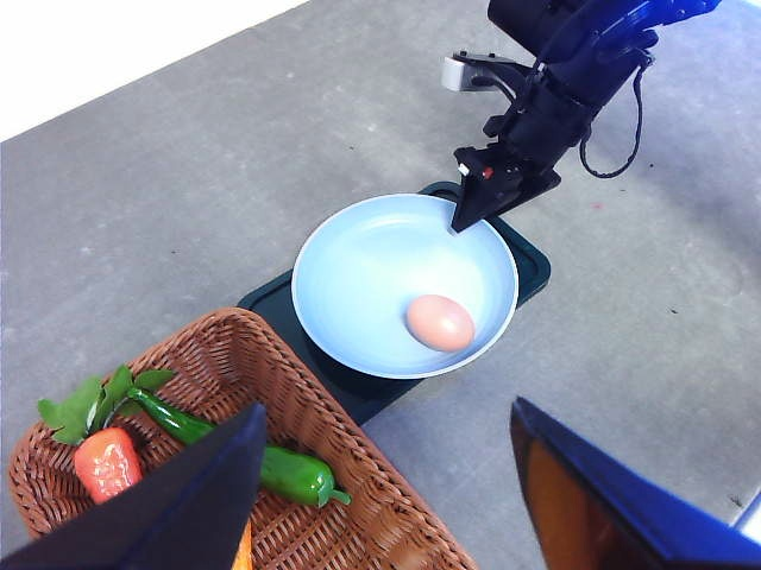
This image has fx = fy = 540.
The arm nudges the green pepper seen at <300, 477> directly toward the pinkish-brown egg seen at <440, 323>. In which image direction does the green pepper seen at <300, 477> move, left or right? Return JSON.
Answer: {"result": "right"}
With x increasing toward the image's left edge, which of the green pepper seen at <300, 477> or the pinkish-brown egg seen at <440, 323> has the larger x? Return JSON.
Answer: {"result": "the green pepper"}
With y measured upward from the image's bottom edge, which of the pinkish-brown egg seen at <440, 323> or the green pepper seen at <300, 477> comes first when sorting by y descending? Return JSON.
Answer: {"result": "the pinkish-brown egg"}
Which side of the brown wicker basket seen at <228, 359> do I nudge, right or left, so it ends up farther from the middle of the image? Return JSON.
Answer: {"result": "right"}
